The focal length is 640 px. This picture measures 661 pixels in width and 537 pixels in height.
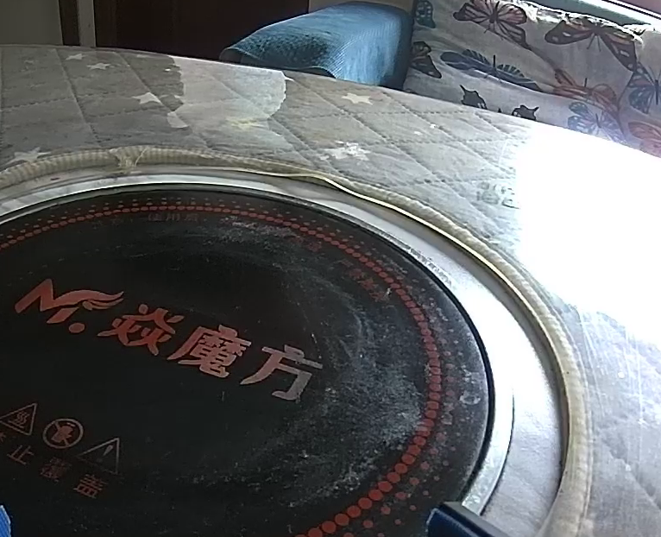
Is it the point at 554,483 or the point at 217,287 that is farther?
the point at 217,287

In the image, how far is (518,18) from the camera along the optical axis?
1586 mm

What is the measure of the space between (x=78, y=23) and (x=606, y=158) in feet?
7.93

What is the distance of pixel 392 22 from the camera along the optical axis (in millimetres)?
1620

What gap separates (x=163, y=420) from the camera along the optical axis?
18.3 centimetres

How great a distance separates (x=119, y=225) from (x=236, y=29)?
7.293 ft

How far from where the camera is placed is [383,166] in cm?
35.9

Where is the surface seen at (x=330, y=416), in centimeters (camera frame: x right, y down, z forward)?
(0.0, 4.5, 19.4)

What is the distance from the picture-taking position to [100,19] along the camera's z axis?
231.3 cm

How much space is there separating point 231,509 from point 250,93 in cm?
36.0

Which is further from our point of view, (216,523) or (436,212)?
(436,212)

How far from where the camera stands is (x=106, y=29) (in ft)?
7.67

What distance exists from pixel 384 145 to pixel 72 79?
0.27m

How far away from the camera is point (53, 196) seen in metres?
0.30

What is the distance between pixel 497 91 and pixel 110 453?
5.080 feet

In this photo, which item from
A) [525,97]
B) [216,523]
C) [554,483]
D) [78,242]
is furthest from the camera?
[525,97]

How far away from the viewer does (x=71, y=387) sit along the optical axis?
0.623 feet

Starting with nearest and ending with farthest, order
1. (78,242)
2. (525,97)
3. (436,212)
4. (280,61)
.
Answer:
1. (78,242)
2. (436,212)
3. (280,61)
4. (525,97)

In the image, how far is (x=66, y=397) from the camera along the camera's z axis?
0.18m

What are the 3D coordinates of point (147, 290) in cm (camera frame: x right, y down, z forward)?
(-7.0, 0.8, 23.9)

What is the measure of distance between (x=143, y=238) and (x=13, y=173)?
10.5 centimetres

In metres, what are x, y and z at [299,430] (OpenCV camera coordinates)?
(-0.009, 0.048, 0.187)

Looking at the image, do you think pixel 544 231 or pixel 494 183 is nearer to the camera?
pixel 544 231
